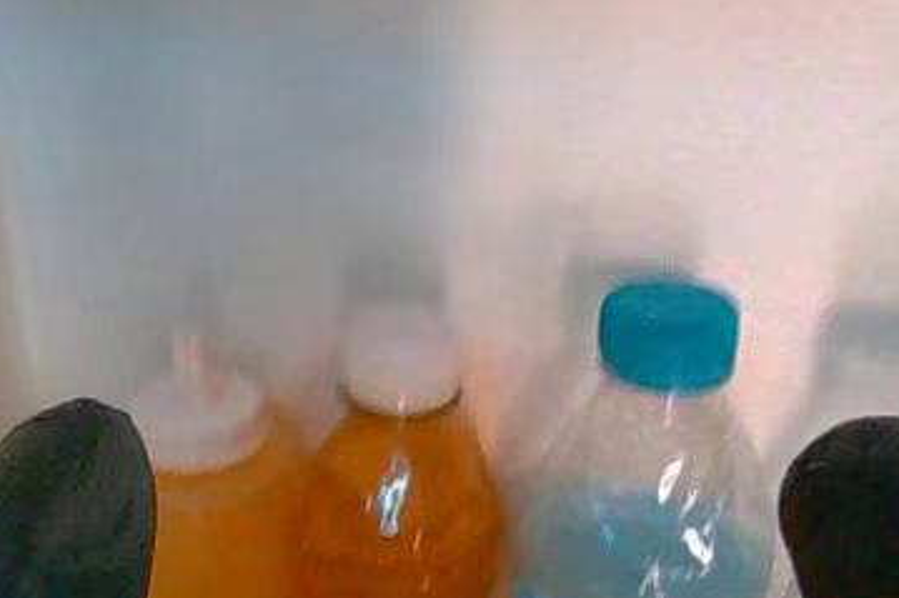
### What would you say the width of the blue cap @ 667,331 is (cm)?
2.8 cm

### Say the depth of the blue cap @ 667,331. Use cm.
21.1 cm

